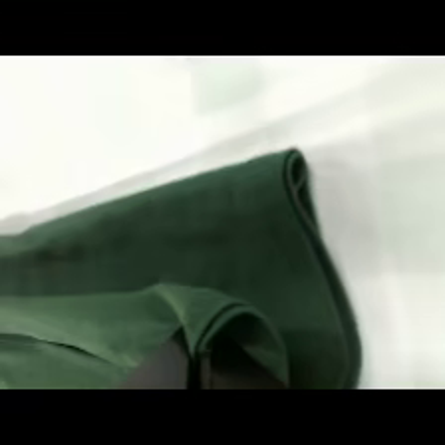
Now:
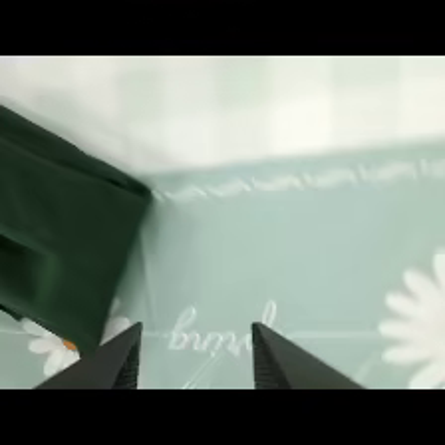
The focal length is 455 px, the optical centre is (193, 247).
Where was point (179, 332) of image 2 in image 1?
out of view
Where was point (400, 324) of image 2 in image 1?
out of view
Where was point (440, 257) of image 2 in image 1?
out of view
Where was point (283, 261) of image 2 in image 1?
out of view
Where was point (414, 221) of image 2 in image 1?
out of view
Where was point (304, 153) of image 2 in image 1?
out of view
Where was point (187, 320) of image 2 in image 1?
out of view
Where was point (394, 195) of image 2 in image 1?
out of view
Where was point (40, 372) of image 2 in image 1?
out of view
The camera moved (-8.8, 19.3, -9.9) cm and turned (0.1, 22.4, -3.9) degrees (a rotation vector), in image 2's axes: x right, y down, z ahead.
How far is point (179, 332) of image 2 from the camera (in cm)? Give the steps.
Same point in image 1: out of view, so can't triangulate
Depth by eye ≈ 38.4 cm
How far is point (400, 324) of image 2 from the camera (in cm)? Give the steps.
Same point in image 1: out of view, so can't triangulate
Depth by eye ≈ 31.7 cm
